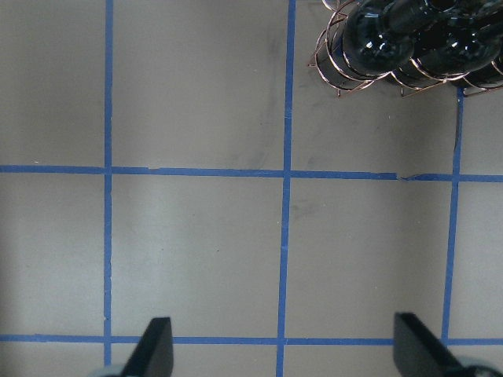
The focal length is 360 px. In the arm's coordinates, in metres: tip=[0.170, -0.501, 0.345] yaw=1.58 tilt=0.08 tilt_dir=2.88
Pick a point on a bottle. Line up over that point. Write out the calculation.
Bottle: pixel (374, 45)
Where the gripper would land: (257, 226)
Offset right in the picture ≈ 0.105 m
Offset up in the picture ≈ 0.184 m
Picture right, in the arm's axes = (cos(yaw), sin(yaw)) = (cos(1.58), sin(1.58)) = (-0.009, 1.000)
Picture up, in the arm's axes = (-sin(yaw), cos(yaw)) = (-1.000, -0.009)
Move = offset right * picture right + offset up * picture up = 0.105 * (-0.009, 1.000) + 0.184 * (-1.000, -0.009) = (-0.185, 0.103) m
Target = tip + move = (0.170, -0.501) + (-0.185, 0.103) = (-0.015, -0.398) m
Length of the move = sqrt((-0.185)^2 + 0.103^2) = 0.212 m
Lined up before moving (within 0.02 m)? 0.212 >= 0.02, so no
